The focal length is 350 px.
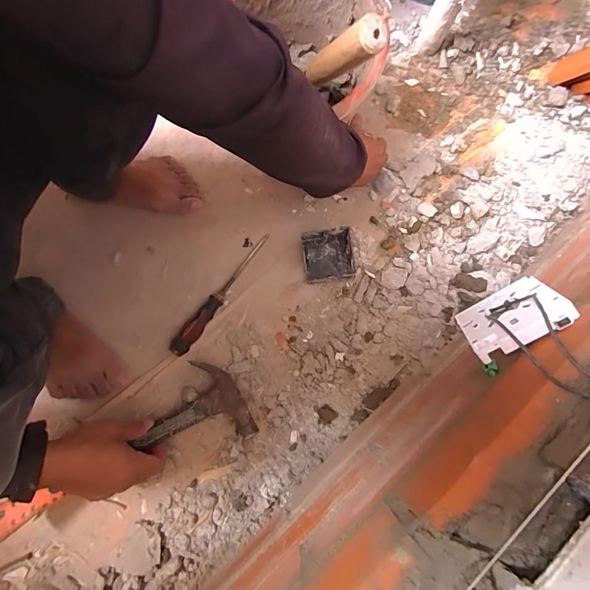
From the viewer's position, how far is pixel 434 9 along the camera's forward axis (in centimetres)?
58.2

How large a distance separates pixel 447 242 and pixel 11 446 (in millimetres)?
576

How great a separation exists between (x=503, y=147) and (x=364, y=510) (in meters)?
0.622

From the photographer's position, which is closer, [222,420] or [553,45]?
[222,420]

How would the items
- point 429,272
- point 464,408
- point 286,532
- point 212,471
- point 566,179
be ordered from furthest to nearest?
point 566,179
point 429,272
point 212,471
point 286,532
point 464,408

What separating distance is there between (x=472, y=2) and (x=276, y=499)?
3.148ft

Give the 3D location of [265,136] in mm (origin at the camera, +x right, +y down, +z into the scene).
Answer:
(-24, -128, 282)

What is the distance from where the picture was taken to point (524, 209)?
59.5 cm

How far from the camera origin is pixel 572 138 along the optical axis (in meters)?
0.629

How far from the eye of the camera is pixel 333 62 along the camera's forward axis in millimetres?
341

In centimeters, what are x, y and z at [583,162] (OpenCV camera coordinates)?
(50.5, -23.2, 62.0)

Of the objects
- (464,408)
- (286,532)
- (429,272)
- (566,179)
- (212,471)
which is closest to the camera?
(464,408)

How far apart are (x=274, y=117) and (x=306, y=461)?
43.6cm

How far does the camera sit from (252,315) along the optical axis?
1.779 ft

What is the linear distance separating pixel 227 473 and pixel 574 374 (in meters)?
0.418

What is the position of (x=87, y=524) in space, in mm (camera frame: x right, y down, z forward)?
(-276, 305, 478)

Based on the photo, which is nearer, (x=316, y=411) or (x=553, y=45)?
(x=316, y=411)

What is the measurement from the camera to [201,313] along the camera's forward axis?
519mm

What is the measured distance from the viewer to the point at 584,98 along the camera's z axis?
2.099ft

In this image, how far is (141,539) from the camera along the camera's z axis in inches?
17.83

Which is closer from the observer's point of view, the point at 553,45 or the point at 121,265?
the point at 121,265

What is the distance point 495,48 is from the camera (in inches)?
25.89

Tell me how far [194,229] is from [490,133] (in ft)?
1.790
